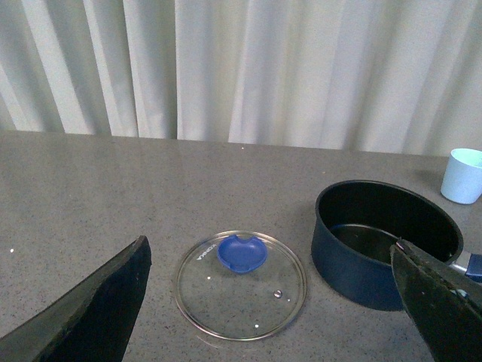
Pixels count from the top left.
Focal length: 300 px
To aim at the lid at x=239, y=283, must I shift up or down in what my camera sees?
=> Down.
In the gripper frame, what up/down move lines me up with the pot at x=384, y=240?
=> 23.1 centimeters down.
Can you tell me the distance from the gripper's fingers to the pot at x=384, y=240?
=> 41.6 centimeters.
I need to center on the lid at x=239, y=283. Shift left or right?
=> Left.
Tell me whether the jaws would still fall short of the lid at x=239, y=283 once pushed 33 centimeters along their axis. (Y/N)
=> N.
